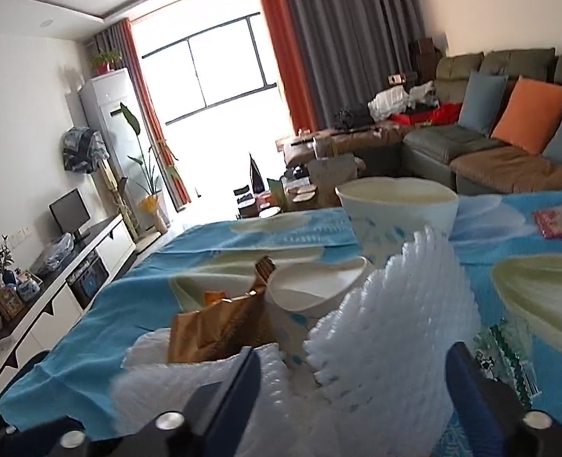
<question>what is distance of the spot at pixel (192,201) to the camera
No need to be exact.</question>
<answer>Maybe 374 cm.</answer>
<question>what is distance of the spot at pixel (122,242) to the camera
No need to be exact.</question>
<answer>Maybe 266 cm.</answer>
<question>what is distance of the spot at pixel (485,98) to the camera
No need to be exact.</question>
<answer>Maybe 164 cm.</answer>
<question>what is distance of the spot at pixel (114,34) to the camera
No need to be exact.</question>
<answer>Maybe 297 cm.</answer>
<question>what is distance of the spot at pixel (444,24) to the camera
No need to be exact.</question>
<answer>Maybe 254 cm.</answer>
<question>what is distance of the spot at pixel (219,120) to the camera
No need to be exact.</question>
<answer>Maybe 372 cm.</answer>
